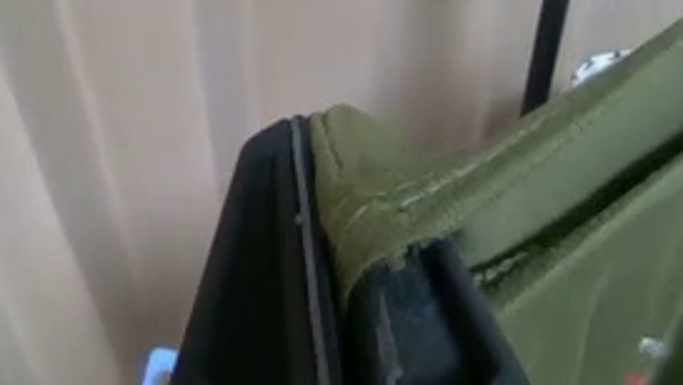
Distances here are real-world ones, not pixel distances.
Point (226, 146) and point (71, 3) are 0.236 meters apart.
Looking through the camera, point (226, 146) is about 0.884 meters away.
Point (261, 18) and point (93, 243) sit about 0.301 meters from each other.
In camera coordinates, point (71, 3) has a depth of 0.720 meters.
